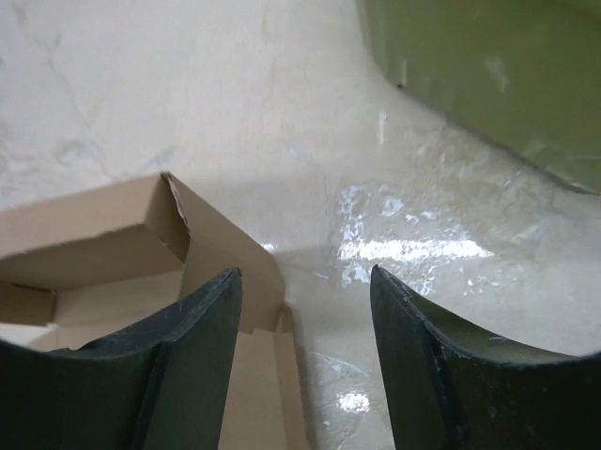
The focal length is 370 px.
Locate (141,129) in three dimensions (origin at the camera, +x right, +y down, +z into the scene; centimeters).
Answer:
(-14.8, -9.0, 32.7)

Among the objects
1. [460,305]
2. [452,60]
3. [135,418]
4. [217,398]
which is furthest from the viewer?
[460,305]

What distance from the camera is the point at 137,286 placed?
0.301m

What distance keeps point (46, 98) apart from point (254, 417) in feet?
1.164

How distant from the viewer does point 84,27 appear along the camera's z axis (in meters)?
0.363

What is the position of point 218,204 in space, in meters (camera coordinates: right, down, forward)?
(-0.072, -0.021, 0.298)

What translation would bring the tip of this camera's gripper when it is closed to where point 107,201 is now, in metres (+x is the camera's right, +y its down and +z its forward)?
(-0.087, -0.031, 0.013)

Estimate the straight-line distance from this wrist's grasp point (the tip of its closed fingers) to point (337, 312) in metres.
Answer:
0.123

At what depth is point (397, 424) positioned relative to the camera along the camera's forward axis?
0.102m

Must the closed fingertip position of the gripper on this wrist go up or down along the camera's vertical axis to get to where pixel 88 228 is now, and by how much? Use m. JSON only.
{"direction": "up", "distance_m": 0.019}

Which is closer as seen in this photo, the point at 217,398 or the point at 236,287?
the point at 217,398

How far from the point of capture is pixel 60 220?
0.556 feet

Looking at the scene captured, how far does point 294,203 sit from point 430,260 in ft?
0.353

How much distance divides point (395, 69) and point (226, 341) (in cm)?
20.4

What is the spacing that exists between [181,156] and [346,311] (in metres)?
0.188

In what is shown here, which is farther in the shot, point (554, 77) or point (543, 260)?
point (543, 260)

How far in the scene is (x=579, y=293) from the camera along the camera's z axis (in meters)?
0.233

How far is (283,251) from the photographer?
0.280 meters

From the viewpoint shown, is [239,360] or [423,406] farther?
[239,360]

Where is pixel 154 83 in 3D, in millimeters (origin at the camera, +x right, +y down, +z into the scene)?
(-139, -133, 332)

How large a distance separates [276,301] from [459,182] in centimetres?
15.4

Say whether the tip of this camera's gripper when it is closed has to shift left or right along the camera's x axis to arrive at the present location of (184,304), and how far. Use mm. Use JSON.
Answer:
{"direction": "left", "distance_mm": 33}

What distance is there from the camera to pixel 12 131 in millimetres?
360

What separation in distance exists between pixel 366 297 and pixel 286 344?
67mm

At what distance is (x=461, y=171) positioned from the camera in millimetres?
261

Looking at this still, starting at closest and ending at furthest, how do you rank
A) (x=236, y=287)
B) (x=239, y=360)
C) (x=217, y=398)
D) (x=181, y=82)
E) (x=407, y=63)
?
1. (x=217, y=398)
2. (x=236, y=287)
3. (x=407, y=63)
4. (x=239, y=360)
5. (x=181, y=82)

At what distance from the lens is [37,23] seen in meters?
0.377
